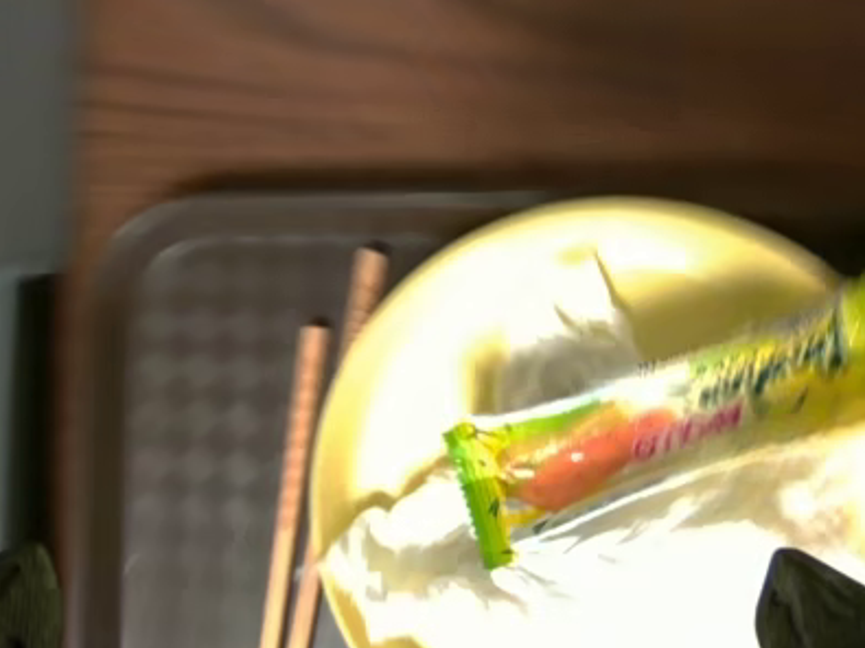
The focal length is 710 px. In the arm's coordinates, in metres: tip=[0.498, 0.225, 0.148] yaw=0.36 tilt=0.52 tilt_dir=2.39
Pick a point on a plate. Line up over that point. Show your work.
Plate: at (708, 274)
Where the gripper would land: (500, 479)
Error right in the picture ~ 0.060 m
Error up in the picture ~ 0.061 m
Picture right, in the arm's axes = (cos(yaw), sin(yaw)) = (cos(0.36), sin(0.36)) = (0.936, 0.352)
Picture up, in the arm's axes = (-sin(yaw), cos(yaw)) = (-0.352, 0.936)
Move = error right * picture right + error up * picture up = 0.060 * (0.936, 0.352) + 0.061 * (-0.352, 0.936) = (0.035, 0.078) m
New position = tip + move = (0.498, 0.225) + (0.035, 0.078) = (0.533, 0.303) m
Distance to move = sqrt(0.035**2 + 0.078**2) = 0.085 m
Lined up before the move (within 0.02 m)? 0.085 >= 0.02, so no
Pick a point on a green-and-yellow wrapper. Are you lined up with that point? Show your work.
Green-and-yellow wrapper: at (855, 362)
Where the gripper would land: (500, 479)
Error right in the picture ~ 0.095 m
Error up in the picture ~ 0.034 m
Picture right, in the arm's axes = (cos(yaw), sin(yaw)) = (cos(0.36), sin(0.36)) = (0.936, 0.352)
Picture up, in the arm's axes = (-sin(yaw), cos(yaw)) = (-0.352, 0.936)
Move = error right * picture right + error up * picture up = 0.095 * (0.936, 0.352) + 0.034 * (-0.352, 0.936) = (0.077, 0.065) m
New position = tip + move = (0.498, 0.225) + (0.077, 0.065) = (0.575, 0.290) m
Distance to move = sqrt(0.077**2 + 0.065**2) = 0.101 m
Lined up (within 0.02 m)? 0.101 >= 0.02, so no
